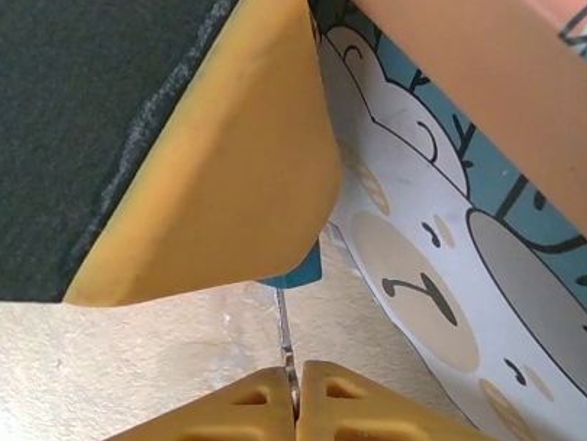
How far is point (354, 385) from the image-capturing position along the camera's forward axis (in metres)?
0.085

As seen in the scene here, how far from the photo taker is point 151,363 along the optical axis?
0.457ft

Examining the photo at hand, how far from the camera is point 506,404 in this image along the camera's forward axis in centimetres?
8.7

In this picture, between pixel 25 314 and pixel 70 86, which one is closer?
pixel 70 86

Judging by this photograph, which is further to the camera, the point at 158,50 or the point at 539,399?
the point at 539,399

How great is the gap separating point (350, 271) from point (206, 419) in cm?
7.3

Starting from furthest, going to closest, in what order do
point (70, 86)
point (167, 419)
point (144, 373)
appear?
point (144, 373)
point (167, 419)
point (70, 86)

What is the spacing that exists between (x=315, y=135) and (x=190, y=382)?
9.0 cm

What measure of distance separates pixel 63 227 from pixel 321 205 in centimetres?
3.6

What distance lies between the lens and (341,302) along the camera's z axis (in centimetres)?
14.0

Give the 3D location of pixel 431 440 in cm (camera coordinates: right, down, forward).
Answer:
(1.7, 2.6, 7.0)

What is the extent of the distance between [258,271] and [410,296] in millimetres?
35

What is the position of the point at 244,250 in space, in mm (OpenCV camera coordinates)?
(-6, 3, 65)

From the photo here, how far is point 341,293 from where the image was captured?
5.53 inches

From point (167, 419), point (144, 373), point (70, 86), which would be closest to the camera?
point (70, 86)

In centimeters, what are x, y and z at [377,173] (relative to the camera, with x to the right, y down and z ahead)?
(1.2, -0.7, 8.3)

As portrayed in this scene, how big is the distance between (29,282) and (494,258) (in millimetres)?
50

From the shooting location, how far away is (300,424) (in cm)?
7.4

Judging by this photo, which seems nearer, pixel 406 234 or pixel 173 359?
pixel 406 234

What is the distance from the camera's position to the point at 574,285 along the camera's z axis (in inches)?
2.31

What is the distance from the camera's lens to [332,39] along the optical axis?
0.076 meters

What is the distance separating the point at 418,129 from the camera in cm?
6.9

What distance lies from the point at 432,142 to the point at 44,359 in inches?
4.56
